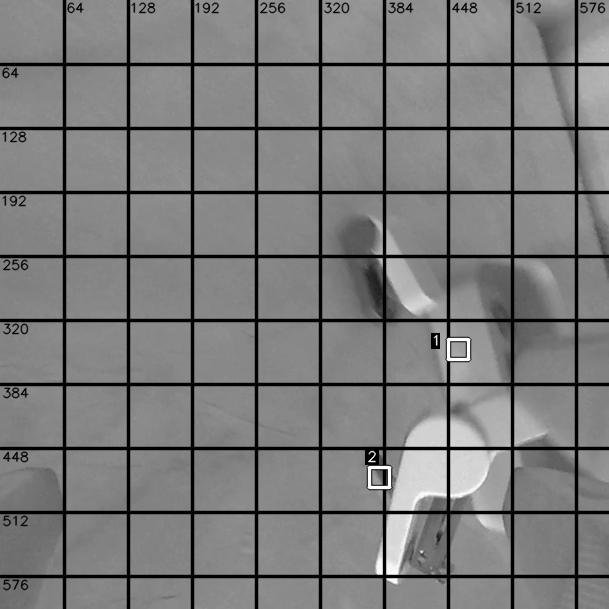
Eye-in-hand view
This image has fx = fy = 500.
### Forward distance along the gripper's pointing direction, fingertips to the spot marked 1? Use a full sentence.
Along the tool axis, the spot marked 1 sits beyond the tool tip by 8.3 inches.

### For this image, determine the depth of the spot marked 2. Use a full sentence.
The spot marked 2 has a depth from the camera of 10.9 inches.

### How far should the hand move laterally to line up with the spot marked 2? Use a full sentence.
The side offset from the fingertips to the spot marked 2 works out to 2.2 inches right.

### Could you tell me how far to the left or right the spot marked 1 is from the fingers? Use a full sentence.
To line the gripper up with the spot marked 1, it needs to move 4.6 inches right.

